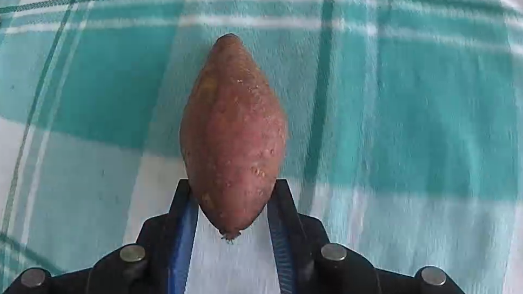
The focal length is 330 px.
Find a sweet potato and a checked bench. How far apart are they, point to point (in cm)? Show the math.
Sweet potato: at (234, 133), depth ≈ 11.5 cm
Checked bench: at (442, 111), depth ≈ 12.9 cm
Difference in the image plane ≈ 9.4 cm
Depth difference = 12.9 − 11.5 = 1.4 cm
Straight-line distance = √(difference in the image plane² + depth difference²) = √(9.4² + 1.4²) = 9.5 cm
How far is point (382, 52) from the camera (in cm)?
14.6
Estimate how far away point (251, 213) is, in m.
0.110
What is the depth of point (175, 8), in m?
0.190
